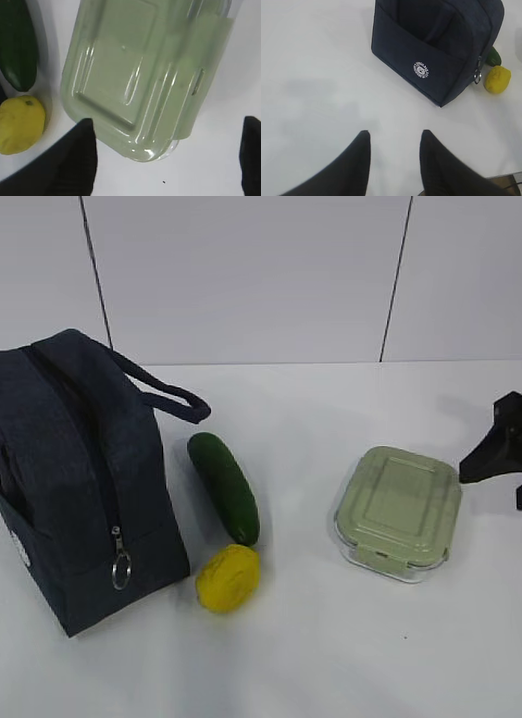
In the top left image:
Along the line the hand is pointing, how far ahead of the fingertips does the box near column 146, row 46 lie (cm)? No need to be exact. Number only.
8
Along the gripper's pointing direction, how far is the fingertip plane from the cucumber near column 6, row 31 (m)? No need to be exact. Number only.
0.18
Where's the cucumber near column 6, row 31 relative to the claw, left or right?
left
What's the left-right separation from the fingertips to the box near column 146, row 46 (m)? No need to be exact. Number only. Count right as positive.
-0.01
